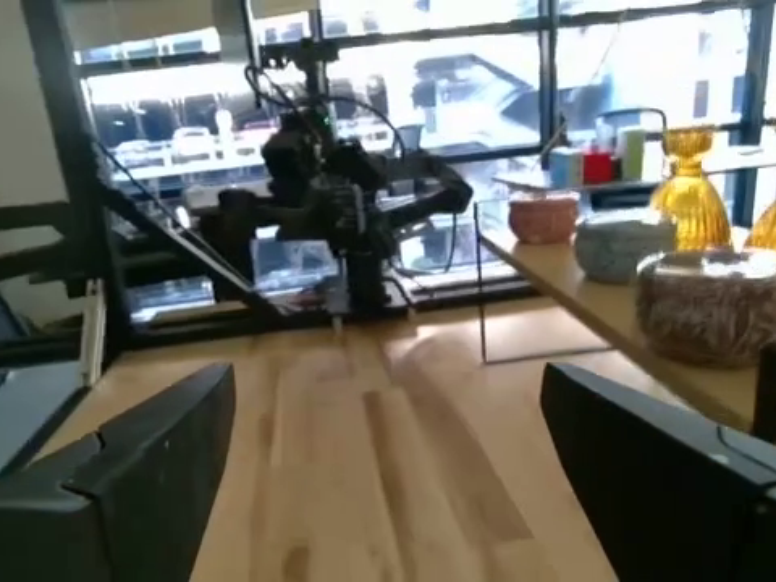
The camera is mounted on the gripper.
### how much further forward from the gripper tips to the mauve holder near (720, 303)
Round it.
Still 0.09 metres.

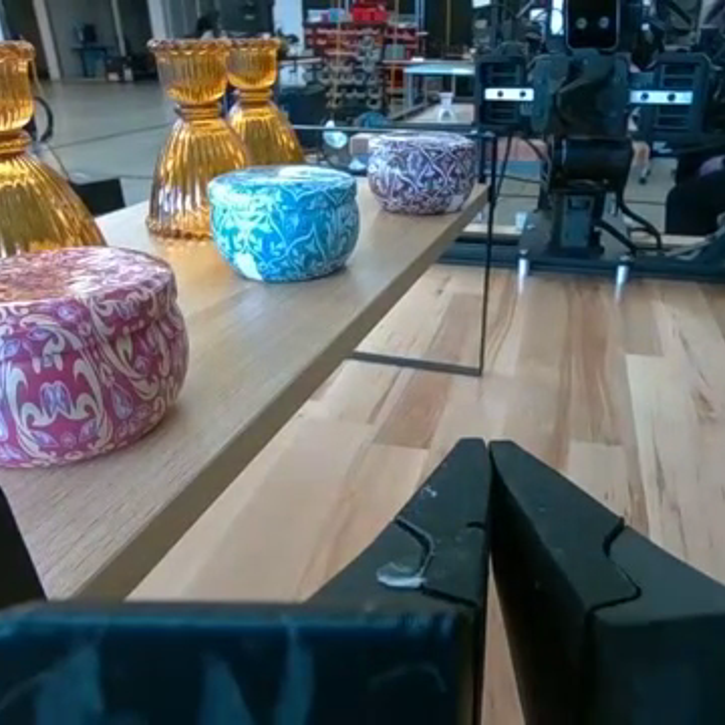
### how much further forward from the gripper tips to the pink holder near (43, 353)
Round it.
Still 0.04 metres.

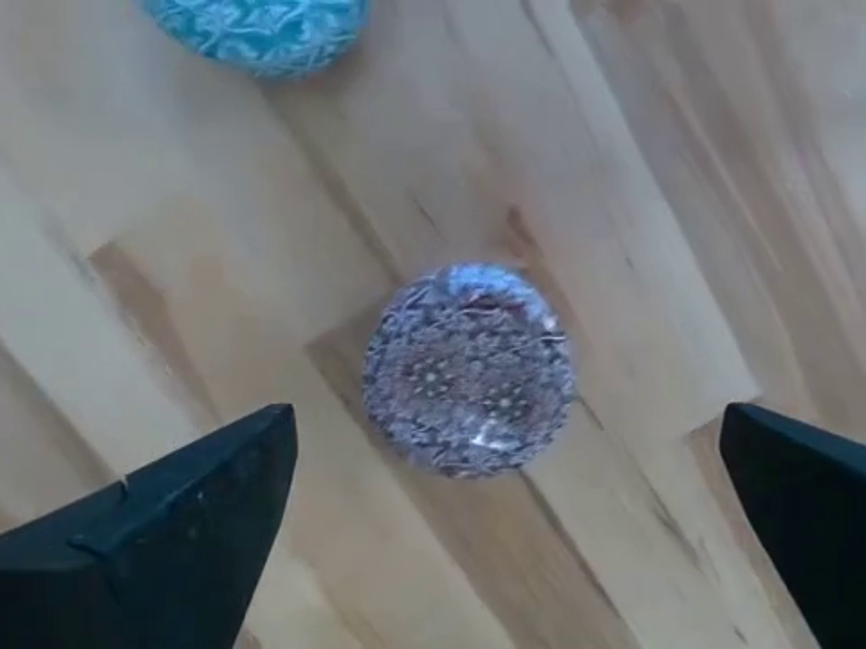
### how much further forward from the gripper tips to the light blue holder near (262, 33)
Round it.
Still 0.06 metres.

